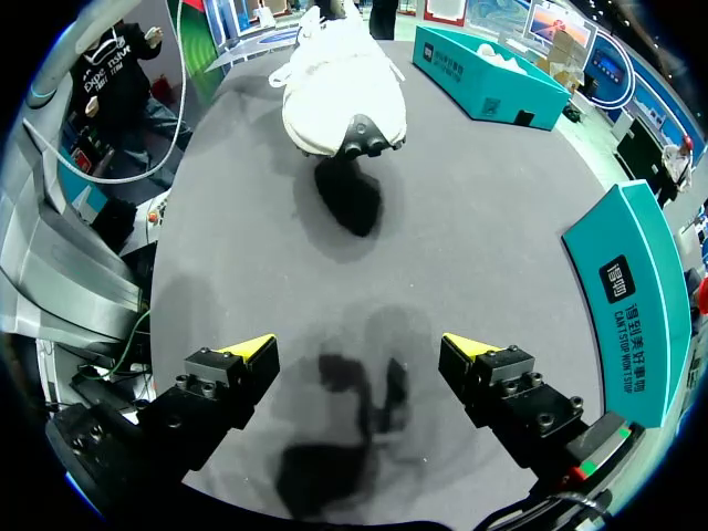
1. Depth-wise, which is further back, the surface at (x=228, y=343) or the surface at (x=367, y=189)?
surface at (x=367, y=189)
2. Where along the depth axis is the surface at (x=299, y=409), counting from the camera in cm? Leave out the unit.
19.2
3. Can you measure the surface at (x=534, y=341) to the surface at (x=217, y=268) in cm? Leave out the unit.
40.7
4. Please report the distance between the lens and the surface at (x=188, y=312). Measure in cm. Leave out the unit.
23.3
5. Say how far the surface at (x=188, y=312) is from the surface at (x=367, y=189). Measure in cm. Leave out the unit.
28.7
